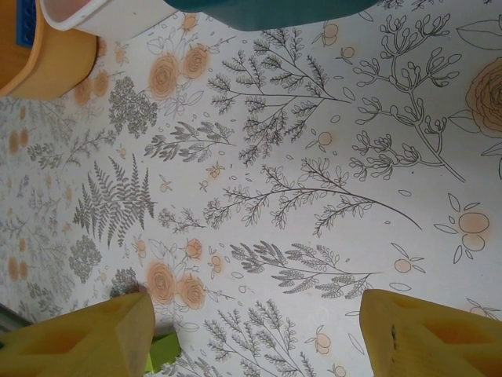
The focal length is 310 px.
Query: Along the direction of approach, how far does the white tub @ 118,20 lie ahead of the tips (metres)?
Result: 0.233 metres.
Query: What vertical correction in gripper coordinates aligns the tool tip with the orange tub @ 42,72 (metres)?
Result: 0.047 metres up.
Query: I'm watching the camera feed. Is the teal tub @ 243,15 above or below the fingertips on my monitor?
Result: Above.
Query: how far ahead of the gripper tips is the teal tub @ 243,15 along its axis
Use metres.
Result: 0.140 metres.
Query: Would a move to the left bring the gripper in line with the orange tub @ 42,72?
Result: Yes.
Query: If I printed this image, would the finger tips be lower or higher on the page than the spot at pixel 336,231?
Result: Lower.
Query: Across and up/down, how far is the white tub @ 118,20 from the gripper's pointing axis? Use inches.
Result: 4.6 inches to the left, then 3.7 inches up.
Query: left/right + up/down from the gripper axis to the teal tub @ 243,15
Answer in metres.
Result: 0.006 metres to the left, then 0.089 metres up.
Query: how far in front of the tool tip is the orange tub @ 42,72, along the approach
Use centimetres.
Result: 26.8 centimetres.
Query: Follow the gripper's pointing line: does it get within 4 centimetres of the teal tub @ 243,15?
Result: No.
